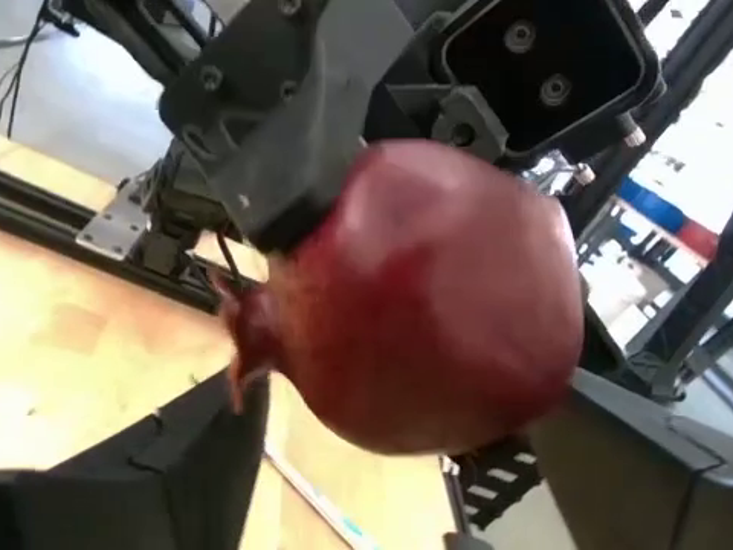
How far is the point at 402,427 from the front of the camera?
7.9cm

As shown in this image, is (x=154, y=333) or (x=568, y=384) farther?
(x=154, y=333)

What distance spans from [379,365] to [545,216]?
0.115 feet

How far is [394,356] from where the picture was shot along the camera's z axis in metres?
0.074

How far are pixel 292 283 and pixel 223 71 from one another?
0.067m

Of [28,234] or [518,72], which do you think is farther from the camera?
[28,234]

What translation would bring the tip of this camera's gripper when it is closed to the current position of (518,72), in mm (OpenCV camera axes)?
(39, -79, 36)

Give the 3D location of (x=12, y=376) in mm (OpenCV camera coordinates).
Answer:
(-268, 77, 360)

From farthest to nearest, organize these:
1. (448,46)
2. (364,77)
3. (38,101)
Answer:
(38,101) > (448,46) > (364,77)

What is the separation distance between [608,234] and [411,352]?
489.6cm

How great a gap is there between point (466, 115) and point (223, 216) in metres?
0.411

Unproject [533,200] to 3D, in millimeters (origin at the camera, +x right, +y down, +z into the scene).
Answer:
(26, -12, 79)

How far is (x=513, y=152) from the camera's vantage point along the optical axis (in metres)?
0.156

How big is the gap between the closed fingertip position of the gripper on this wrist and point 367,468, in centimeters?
40.6

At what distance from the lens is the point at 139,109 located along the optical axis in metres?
3.107

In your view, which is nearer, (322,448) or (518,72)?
(518,72)

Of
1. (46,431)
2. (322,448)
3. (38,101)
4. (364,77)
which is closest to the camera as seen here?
(364,77)

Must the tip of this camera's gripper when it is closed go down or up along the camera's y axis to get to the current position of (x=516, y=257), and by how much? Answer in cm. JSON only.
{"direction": "up", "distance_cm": 2.3}

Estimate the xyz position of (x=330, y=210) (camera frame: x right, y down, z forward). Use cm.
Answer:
(-0.5, -0.9, 7.1)

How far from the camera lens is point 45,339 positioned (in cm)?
40.0

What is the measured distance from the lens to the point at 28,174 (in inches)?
21.94

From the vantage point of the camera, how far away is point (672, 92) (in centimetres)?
46.5

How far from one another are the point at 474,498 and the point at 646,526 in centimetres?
71.7

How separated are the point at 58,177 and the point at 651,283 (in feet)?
14.716

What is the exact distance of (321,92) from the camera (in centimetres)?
8.2

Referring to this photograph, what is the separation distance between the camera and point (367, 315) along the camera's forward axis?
7.2 centimetres

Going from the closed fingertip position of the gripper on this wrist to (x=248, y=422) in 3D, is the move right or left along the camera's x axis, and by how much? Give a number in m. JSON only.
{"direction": "left", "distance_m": 0.026}
